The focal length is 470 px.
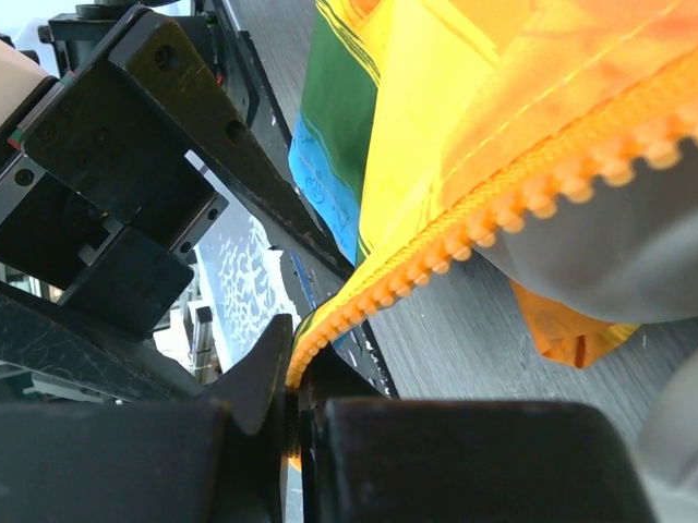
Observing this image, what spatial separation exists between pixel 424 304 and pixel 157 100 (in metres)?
0.158

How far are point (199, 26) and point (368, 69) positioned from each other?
0.311 meters

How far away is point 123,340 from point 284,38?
0.253 metres

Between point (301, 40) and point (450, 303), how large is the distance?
0.201 m

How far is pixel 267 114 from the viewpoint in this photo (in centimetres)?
38.4

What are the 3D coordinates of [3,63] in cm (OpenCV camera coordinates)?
(-10.2, -5.9, 13.0)

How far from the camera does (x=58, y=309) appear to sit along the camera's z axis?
14.8cm

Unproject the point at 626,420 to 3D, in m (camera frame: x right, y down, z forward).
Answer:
(0.088, 0.050, 0.157)

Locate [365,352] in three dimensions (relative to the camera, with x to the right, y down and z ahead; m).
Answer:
(0.010, 0.060, 0.312)

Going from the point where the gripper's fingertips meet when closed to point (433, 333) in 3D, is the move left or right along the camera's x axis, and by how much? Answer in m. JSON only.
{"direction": "right", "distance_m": 0.059}

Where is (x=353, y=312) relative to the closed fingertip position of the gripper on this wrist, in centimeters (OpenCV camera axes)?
(1.8, -1.1, -6.2)

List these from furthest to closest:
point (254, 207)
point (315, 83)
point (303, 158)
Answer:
point (303, 158) → point (315, 83) → point (254, 207)

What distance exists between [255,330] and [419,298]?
33.8cm

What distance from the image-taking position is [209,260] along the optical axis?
731mm

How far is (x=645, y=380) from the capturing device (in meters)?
0.149

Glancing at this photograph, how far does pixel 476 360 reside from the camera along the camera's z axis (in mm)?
216

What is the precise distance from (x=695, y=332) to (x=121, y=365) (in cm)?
17.0

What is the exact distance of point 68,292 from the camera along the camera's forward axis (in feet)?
0.547

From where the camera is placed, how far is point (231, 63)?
16.54 inches

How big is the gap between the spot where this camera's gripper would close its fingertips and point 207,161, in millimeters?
64

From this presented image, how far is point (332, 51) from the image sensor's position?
201 mm

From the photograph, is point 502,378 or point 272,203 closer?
point 272,203

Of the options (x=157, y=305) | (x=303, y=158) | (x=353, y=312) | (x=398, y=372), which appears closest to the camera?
(x=353, y=312)

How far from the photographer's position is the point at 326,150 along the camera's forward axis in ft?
0.753

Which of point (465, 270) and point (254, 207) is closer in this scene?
point (254, 207)

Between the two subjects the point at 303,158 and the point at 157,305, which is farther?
the point at 303,158

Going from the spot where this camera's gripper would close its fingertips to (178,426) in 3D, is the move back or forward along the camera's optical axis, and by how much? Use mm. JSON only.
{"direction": "back", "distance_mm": 116}
